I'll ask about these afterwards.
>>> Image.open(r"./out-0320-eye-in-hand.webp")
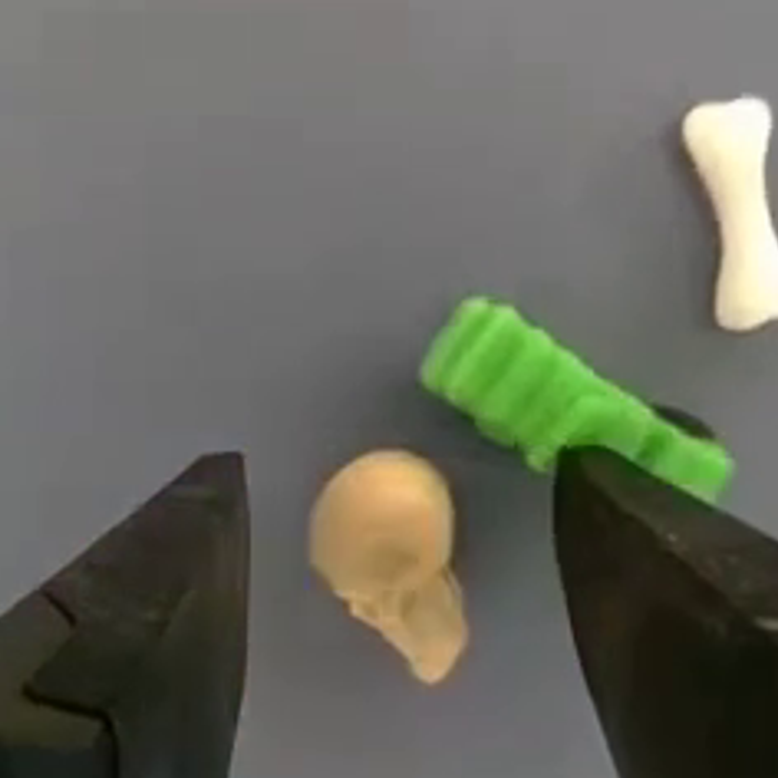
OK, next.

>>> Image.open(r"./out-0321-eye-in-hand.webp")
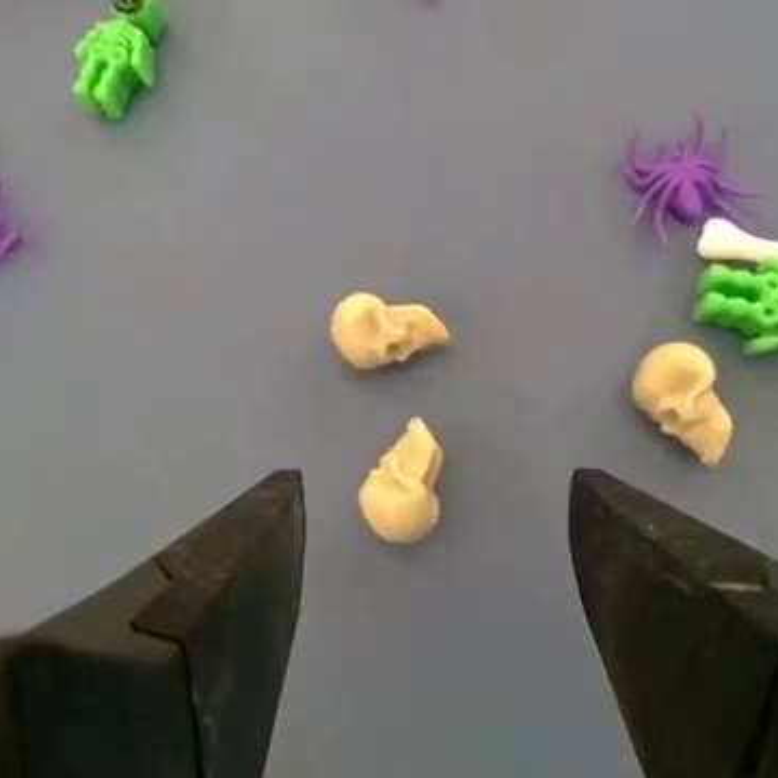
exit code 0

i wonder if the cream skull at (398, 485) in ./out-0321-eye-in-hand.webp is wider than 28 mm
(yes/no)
No.

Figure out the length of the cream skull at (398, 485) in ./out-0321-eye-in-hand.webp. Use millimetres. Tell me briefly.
The overall length of the cream skull at (398, 485) in ./out-0321-eye-in-hand.webp works out to 21 mm.

